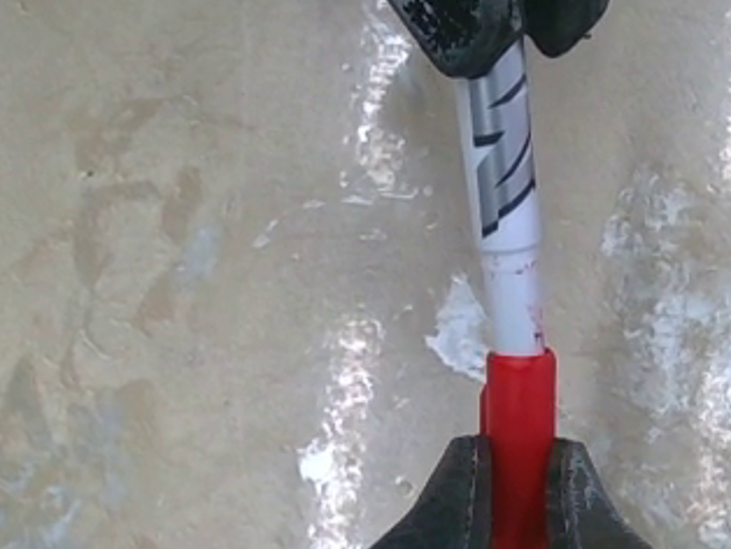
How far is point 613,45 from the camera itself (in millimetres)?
223

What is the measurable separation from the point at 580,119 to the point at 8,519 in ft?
0.57

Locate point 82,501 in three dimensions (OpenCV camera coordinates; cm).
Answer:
(-6.9, 5.7, 23.8)

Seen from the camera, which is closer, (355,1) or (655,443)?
(655,443)

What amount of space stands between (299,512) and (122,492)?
0.04 meters

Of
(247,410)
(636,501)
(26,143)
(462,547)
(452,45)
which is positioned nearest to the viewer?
(462,547)

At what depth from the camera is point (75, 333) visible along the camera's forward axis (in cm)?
24.4

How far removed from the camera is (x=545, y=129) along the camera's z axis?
22.4cm

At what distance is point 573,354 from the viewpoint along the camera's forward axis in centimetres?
21.5

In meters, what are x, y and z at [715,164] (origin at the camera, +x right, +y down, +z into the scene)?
(0.084, -0.027, 0.213)

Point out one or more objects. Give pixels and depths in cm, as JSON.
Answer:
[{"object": "white marker", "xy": [499, 164], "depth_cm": 12.7}, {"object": "red cap", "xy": [517, 403], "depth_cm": 13.5}]

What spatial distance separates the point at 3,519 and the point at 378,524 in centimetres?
9.5

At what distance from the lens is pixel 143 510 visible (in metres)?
0.23

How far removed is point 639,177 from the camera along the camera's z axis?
217mm

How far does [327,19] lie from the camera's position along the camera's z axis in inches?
9.47

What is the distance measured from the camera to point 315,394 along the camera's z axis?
8.98 inches

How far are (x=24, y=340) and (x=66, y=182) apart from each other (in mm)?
41

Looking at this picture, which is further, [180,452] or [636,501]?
[180,452]
